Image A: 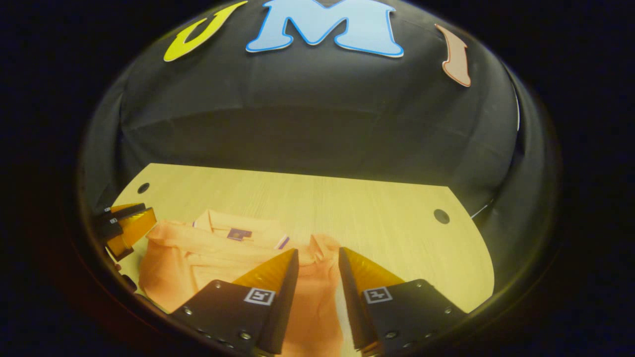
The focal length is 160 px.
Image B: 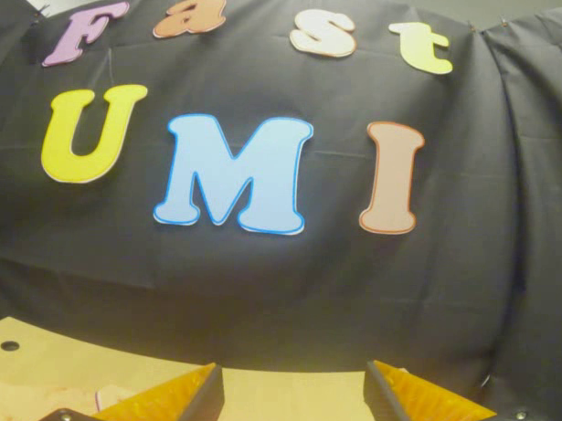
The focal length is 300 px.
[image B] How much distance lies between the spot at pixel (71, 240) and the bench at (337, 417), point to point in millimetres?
732 mm
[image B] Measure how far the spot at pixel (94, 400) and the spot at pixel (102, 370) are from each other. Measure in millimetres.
117 mm
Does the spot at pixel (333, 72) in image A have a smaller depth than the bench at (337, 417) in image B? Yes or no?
yes
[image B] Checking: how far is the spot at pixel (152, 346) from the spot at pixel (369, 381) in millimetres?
631 mm
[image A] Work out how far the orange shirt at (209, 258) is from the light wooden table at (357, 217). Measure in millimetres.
273 mm
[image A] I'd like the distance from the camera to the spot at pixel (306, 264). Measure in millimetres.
194 mm
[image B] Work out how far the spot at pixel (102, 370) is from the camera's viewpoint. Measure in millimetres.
430 mm
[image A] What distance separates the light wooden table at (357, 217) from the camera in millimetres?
288 mm
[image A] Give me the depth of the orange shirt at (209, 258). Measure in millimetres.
174 mm
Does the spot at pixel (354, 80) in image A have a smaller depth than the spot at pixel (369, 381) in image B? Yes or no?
no
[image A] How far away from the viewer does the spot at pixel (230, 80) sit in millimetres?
250 mm
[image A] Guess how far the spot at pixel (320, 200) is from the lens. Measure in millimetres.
323 mm
